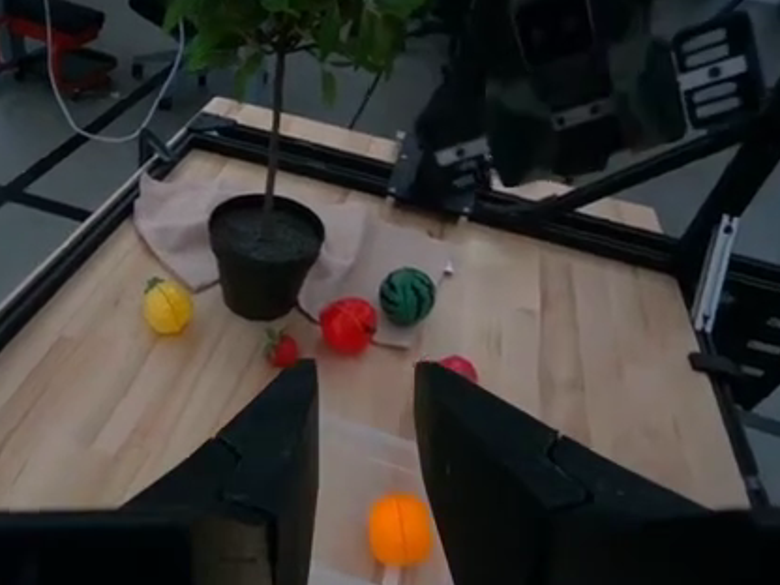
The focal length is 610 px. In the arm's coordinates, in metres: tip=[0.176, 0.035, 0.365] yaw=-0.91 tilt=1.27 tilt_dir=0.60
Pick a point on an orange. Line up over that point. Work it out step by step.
Orange: pixel (398, 529)
Spot straight below the gripper: below the picture
Error right in the picture ≈ 0.108 m
Error up in the picture ≈ 0.173 m
Picture right, in the arm's axes = (cos(yaw), sin(yaw)) = (cos(-0.91), sin(-0.91)) = (0.614, -0.790)
Picture up, in the arm's axes = (-sin(yaw), cos(yaw)) = (0.790, 0.614)
Move = error right · picture right + error up · picture up = 0.108 · (0.614, -0.790) + 0.173 · (0.790, 0.614) = (0.203, 0.021) m
Goal = tip + move = (0.176, 0.035) + (0.203, 0.021) = (0.379, 0.056) m
Length of the move = √(0.203² + 0.021²) = 0.204 m
Lined up already (within 0.02 m)? 0.204 ≥ 0.02, so no
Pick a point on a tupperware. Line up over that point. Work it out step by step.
Tupperware: pixel (355, 509)
Spot straight below the gripper: below the picture
Error right in the picture ≈ 0.088 m
Error up in the picture ≈ 0.217 m
Picture right, in the arm's axes = (cos(yaw), sin(yaw)) = (cos(-0.91), sin(-0.91)) = (0.614, -0.790)
Picture up, in the arm's axes = (-sin(yaw), cos(yaw)) = (0.790, 0.614)
Move = error right · picture right + error up · picture up = 0.088 · (0.614, -0.790) + 0.217 · (0.790, 0.614) = (0.225, 0.064) m
Goal = tip + move = (0.176, 0.035) + (0.225, 0.064) = (0.401, 0.099) m
Length of the move = √(0.225² + 0.064²) = 0.234 m
Lined up already (within 0.02 m)? 0.234 ≥ 0.02, so no
